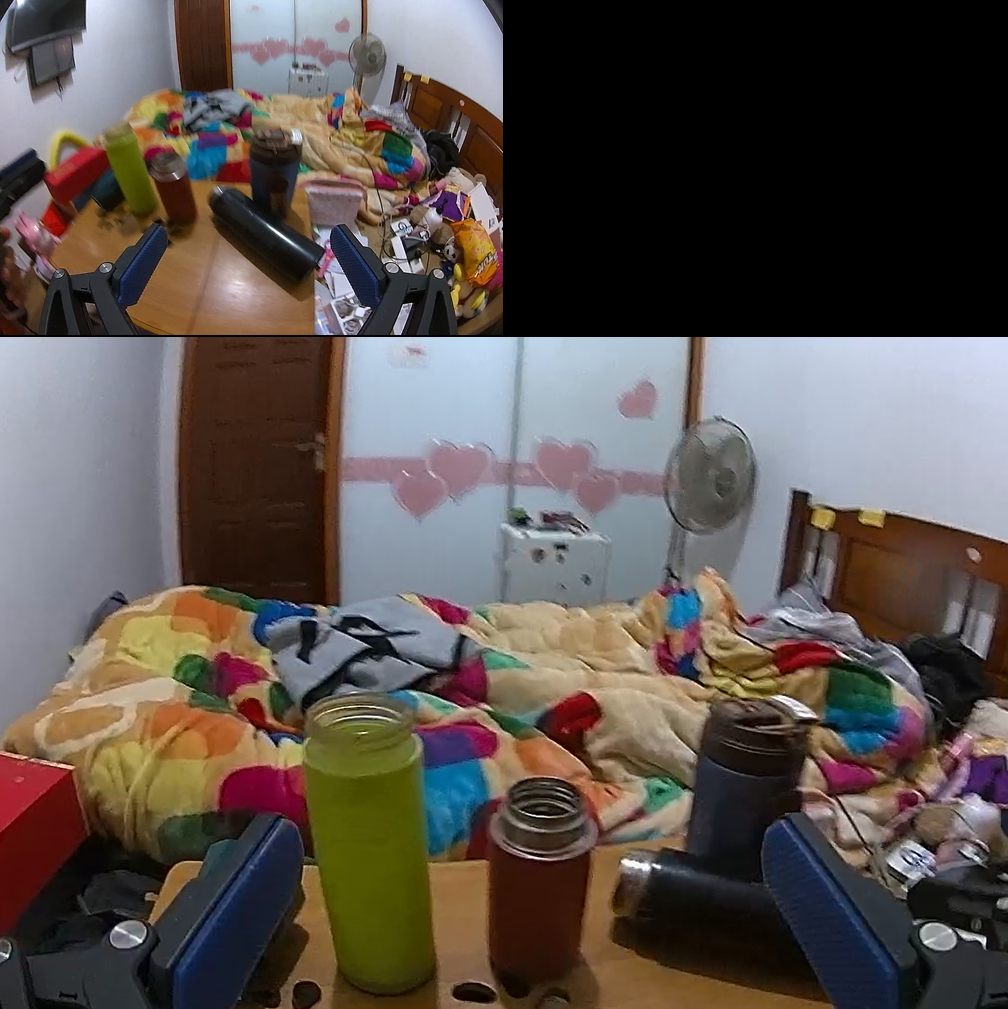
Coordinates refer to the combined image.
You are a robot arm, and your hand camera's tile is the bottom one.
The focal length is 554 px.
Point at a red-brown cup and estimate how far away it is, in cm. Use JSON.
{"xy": [540, 880], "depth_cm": 28.1}
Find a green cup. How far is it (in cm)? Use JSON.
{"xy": [369, 845], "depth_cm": 25.5}
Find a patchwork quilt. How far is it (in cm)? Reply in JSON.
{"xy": [191, 727], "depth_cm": 56.4}
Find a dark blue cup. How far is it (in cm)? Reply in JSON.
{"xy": [750, 791], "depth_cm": 34.3}
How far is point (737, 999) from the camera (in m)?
0.291
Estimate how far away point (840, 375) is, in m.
1.387
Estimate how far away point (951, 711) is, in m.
0.860
